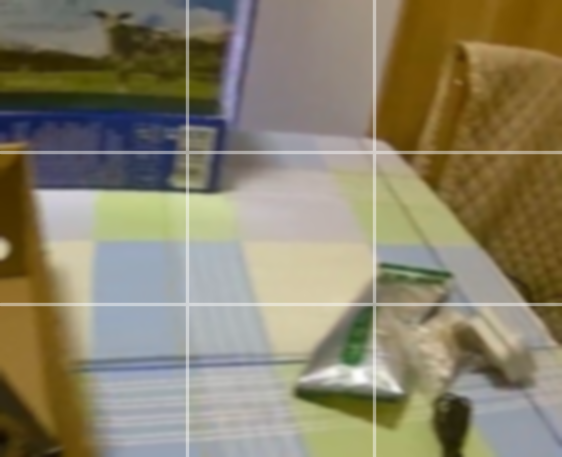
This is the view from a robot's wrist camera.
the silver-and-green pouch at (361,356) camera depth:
49.0 centimeters
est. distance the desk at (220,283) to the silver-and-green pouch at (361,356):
16.1 centimeters
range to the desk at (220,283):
58.6 centimeters
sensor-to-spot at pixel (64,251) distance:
57.9 centimeters
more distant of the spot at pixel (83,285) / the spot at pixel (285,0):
the spot at pixel (285,0)
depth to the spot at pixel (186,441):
42.0 centimeters
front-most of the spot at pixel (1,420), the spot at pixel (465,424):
the spot at pixel (1,420)
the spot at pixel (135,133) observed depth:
66.7 centimeters
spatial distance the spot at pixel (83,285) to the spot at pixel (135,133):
19.7 centimeters
